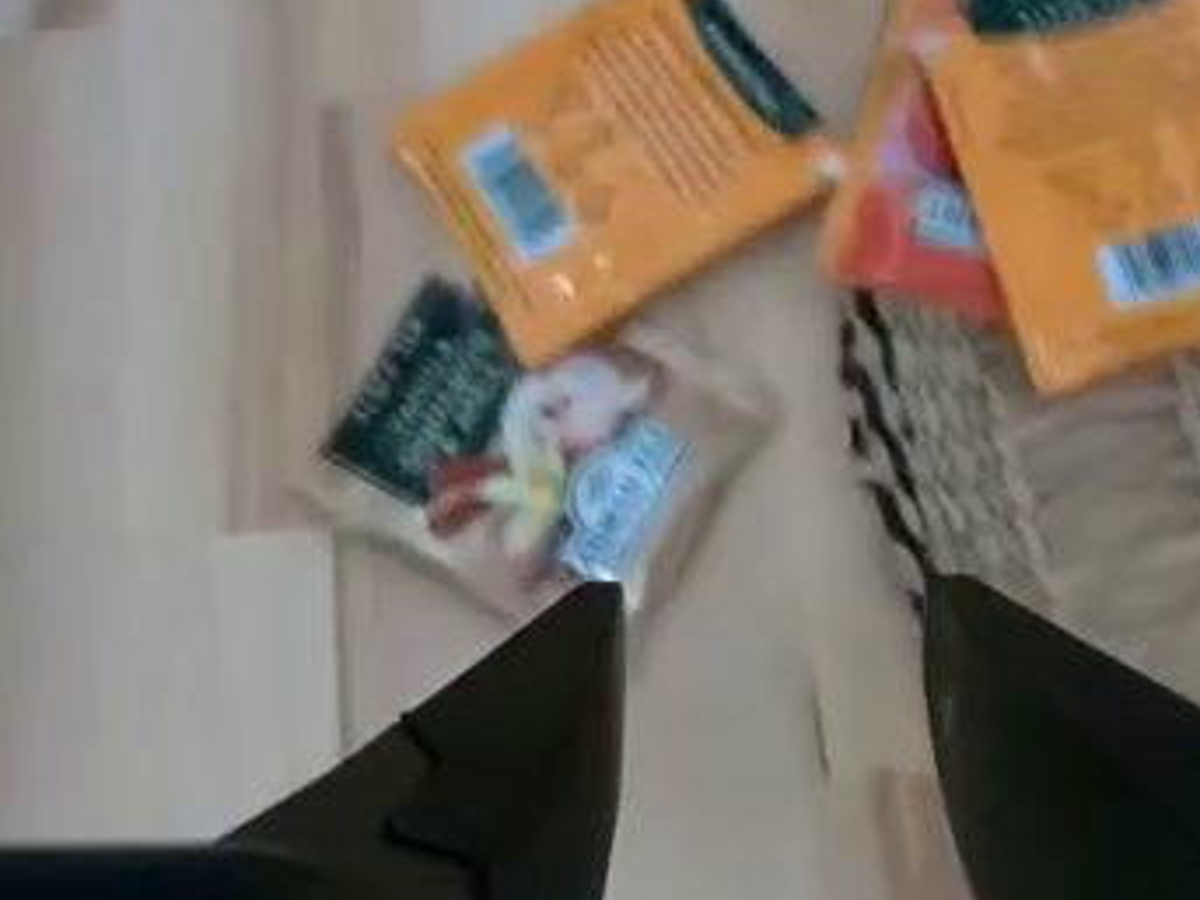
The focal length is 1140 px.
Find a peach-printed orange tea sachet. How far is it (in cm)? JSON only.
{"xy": [620, 148], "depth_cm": 22.8}
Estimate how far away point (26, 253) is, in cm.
24.0
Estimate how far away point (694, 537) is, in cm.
21.9
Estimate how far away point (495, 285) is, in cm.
22.5
